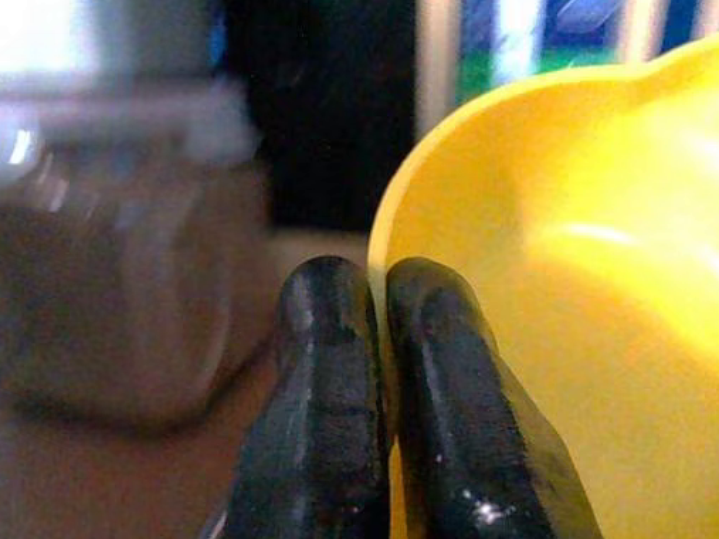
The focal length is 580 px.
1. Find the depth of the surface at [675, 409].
Around 13.2 centimeters.
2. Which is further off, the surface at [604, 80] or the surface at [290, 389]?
The surface at [604, 80], by depth.
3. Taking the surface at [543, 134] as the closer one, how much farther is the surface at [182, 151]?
9.6 centimeters.
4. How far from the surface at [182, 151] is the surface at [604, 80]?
I'd say 16.2 centimeters.
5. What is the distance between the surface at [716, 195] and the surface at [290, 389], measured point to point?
About 13.0 centimeters, straight-line.
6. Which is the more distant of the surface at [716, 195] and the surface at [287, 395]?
The surface at [716, 195] is farther.
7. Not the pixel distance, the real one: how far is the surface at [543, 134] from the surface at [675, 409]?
roughly 7.0 centimeters
